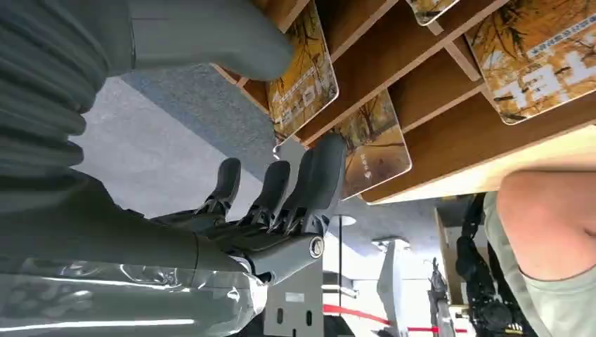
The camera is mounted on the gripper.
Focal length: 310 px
> I'd like the distance from the camera to the end card at (303, 78). Reply in plain English.
The end card at (303, 78) sits 15.7 cm from the camera.
> Which of these two is further from the camera: the surface at (393, 274), the surface at (436, 138)? Reply in plain English.
Of the surface at (393, 274) and the surface at (436, 138), the one with the larger depth is the surface at (393, 274).
> the surface at (441, 137) vs the surface at (449, 42), which is further away
Reply in plain English.
For the surface at (441, 137) versus the surface at (449, 42), the deeper object is the surface at (441, 137).
> For this image, determine the depth of the surface at (568, 48). Reply in plain English.
The camera is separated from the surface at (568, 48) by 10.4 cm.
> How much farther into the scene does the surface at (206, 119) lie than the surface at (523, 137)? Reply in plain English.
Taking the surface at (523, 137) as the reference, the surface at (206, 119) is farther away by 147.2 cm.
> how far away is the end card at (303, 78) from the surface at (393, 274)
Reply in plain English.
The distance separating the surface at (393, 274) and the end card at (303, 78) is roughly 329.4 cm.
> Find the distance between the surface at (436, 138) and the surface at (441, 137). Reply in plain English.
The distance from the surface at (436, 138) to the surface at (441, 137) is 0.3 cm.
